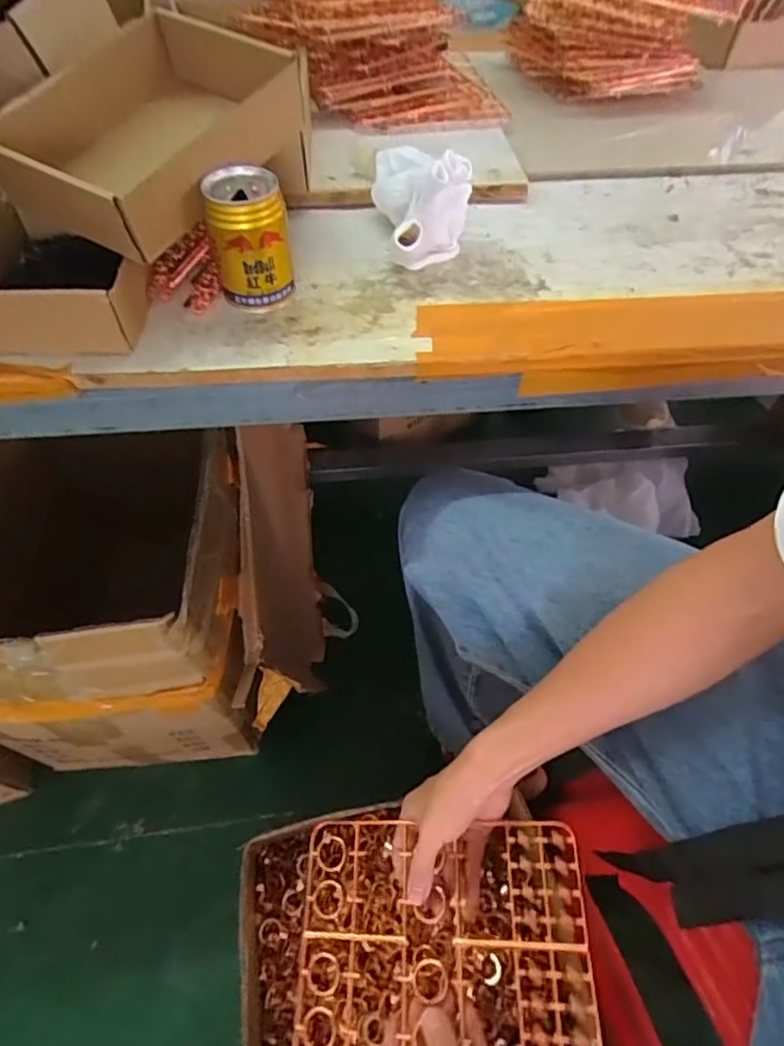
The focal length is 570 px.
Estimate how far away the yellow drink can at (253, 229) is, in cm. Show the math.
Opposite edges: (238, 164), (262, 311)
Physical size: about 12.5 cm
Size in the image = sqrt((262 - 238)^2 + (311 - 164)^2) = 149 px
Depth = focal length * physical size / size in the image = 570 * 12.5 / 149 = 47.8 cm
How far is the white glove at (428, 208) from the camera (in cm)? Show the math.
Opposite edges: (412, 147), (412, 270)
Physical size: about 11.7 cm
Size in the image = 270 - 147 = 123 px
Depth = focal length * physical size / size in the image = 570 * 11.7 / 123 = 54.2 cm
